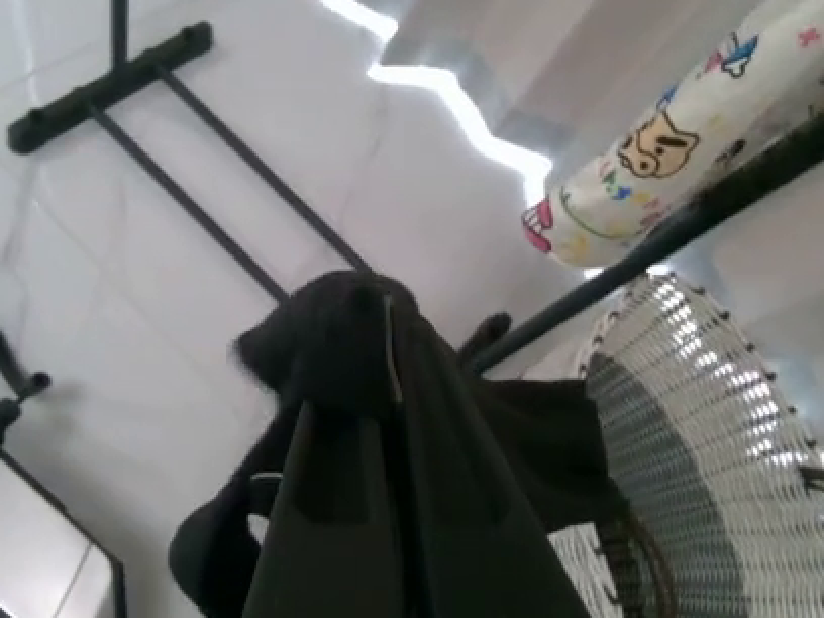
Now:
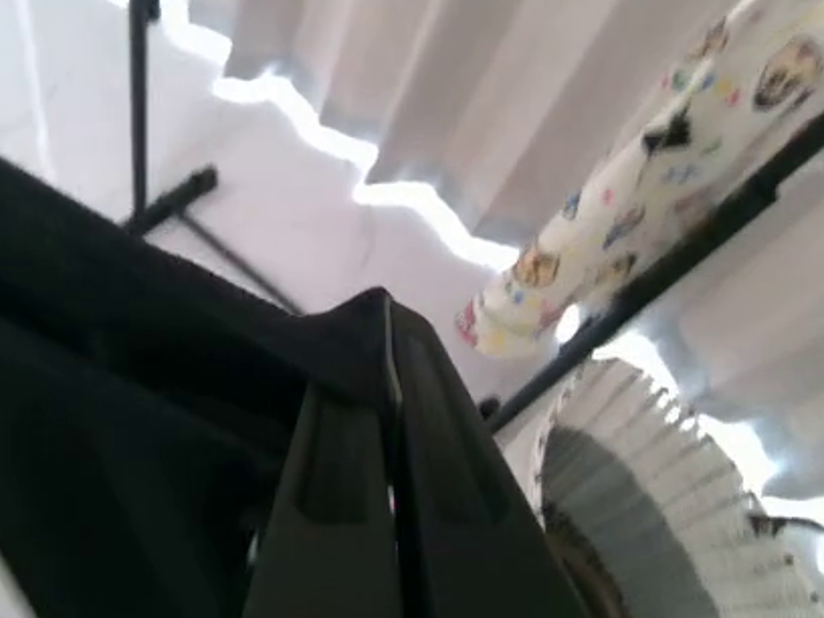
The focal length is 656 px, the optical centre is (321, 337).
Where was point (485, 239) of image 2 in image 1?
[508, 141]
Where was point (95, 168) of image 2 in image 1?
[70, 13]
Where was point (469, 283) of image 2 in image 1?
[495, 187]
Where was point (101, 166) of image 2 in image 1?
[77, 12]
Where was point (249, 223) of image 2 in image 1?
[246, 93]
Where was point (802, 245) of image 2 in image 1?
out of view
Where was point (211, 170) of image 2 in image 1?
[205, 29]
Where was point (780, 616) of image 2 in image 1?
[819, 580]
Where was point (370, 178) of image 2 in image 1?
[386, 58]
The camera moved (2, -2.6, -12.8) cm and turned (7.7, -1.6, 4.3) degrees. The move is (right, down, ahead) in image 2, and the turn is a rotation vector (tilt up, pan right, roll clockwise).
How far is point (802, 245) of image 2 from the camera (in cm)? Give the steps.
Same point in image 1: out of view, so can't triangulate
Depth by eye ≈ 99.1 cm
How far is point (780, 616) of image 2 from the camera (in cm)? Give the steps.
Same point in image 1: (819, 580)
Lens distortion: too large to triangulate
Depth by eye ≈ 71.7 cm
